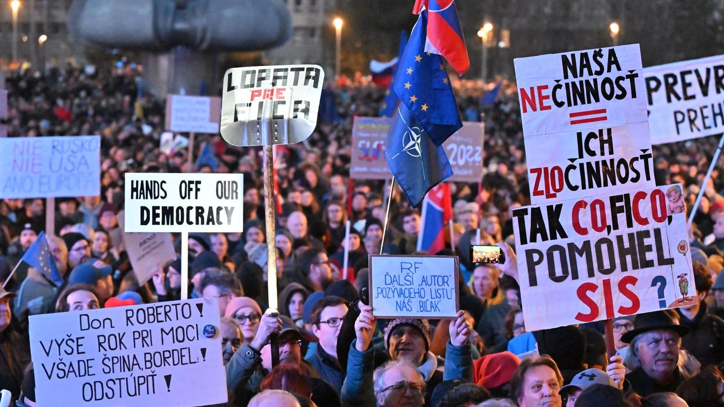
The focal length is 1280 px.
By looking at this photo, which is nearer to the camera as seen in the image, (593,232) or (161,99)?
(593,232)

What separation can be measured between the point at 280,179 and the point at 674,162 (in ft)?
33.7

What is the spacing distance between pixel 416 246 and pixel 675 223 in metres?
5.98

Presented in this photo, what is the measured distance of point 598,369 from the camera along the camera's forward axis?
532 cm

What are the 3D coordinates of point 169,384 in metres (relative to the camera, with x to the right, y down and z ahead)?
(-0.76, 0.72, 5.07)

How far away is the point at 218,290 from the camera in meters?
7.50

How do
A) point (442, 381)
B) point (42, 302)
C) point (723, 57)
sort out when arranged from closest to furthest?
1. point (442, 381)
2. point (42, 302)
3. point (723, 57)

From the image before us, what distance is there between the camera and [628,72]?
5900 mm

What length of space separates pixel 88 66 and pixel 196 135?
37040mm

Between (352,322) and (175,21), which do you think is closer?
(352,322)

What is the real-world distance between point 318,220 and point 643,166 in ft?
20.6

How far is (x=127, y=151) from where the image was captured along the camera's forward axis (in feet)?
70.3

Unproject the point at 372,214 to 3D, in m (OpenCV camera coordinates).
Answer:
(0.11, 0.11, 12.80)

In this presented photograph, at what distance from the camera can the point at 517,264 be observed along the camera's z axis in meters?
5.69

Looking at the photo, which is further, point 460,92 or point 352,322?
point 460,92

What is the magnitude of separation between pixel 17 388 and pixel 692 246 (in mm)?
5931

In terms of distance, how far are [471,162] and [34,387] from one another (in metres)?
8.01

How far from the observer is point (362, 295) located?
19.6 ft

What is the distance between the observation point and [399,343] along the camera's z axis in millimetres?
6058

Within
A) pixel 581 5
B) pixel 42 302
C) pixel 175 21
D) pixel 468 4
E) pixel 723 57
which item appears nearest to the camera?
pixel 42 302

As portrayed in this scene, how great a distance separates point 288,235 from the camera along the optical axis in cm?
1085

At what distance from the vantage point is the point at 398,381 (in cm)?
541

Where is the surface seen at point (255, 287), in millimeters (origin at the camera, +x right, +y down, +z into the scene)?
(-723, 573, 8665)
